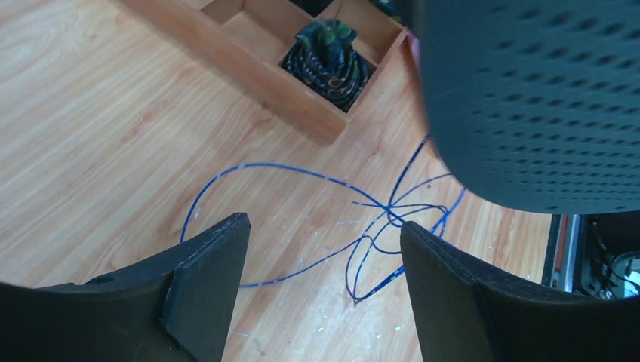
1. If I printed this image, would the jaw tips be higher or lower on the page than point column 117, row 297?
higher
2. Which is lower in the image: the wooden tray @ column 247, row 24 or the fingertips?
the fingertips
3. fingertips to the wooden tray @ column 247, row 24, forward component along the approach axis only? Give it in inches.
11.5 inches
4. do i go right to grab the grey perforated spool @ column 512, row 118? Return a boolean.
true
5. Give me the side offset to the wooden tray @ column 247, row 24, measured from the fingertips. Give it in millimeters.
93 millimeters to the left
